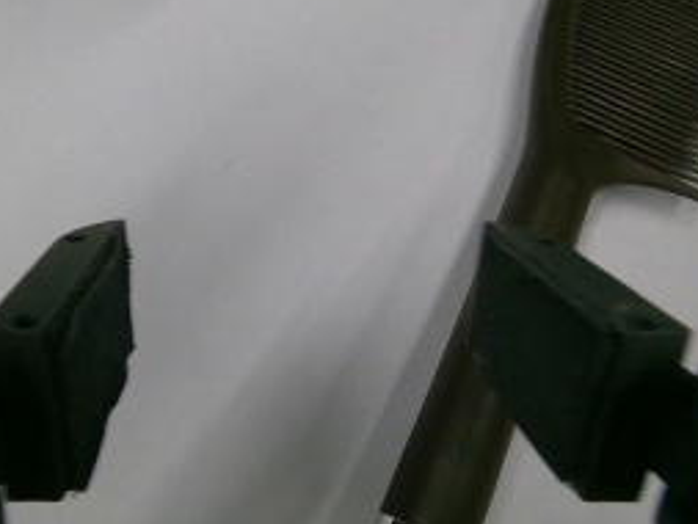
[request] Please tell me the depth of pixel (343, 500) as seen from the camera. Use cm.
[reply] About 13.2 centimetres.
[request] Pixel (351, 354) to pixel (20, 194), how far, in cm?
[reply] About 9.6 centimetres.
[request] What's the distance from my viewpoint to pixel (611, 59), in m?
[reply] About 0.175 metres.
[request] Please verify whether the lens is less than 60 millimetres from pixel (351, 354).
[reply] Nope.
